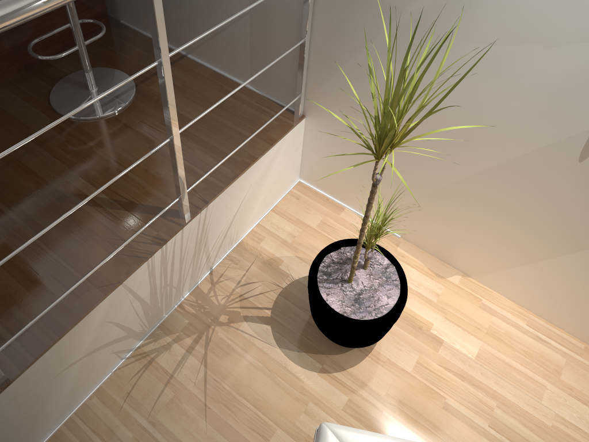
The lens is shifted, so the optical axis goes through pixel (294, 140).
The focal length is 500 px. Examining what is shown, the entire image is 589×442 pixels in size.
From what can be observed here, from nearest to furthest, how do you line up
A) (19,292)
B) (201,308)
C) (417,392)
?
(19,292), (417,392), (201,308)

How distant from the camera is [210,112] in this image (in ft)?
7.75

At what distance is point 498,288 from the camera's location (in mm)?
2254

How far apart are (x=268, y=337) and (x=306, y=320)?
0.18 m

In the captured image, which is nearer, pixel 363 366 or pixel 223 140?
pixel 363 366

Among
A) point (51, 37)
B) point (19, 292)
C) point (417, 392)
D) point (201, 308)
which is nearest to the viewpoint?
point (19, 292)

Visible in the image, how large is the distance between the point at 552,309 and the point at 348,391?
944 mm

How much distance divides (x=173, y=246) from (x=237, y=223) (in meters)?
0.43

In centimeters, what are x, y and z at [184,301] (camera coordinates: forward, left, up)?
(216, 47, -69)

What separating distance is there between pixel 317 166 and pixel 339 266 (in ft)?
2.27

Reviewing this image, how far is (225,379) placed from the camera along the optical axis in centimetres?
193

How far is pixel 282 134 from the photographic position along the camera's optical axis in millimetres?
2284

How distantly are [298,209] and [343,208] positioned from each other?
228mm

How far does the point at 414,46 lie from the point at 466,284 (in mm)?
1160

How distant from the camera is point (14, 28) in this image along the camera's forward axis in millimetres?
2362

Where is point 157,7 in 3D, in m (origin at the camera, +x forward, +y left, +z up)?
(1.30, 0.35, 0.34)

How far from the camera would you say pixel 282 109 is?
2222 mm

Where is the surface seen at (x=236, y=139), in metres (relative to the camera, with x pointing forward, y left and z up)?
(2.24, 0.26, 0.00)

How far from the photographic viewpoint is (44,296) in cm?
166

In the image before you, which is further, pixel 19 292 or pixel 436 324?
pixel 436 324

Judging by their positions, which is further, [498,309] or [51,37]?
[51,37]

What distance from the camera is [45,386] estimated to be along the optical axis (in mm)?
1615

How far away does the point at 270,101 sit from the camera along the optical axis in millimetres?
2447
